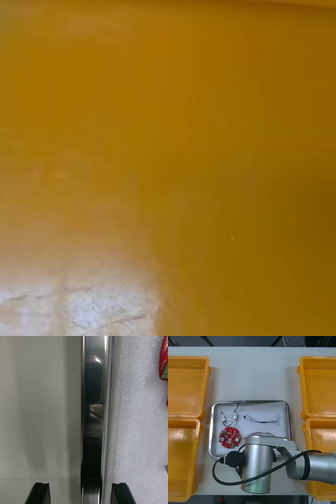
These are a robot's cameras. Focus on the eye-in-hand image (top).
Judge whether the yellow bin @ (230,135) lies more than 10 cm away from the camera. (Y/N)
Y
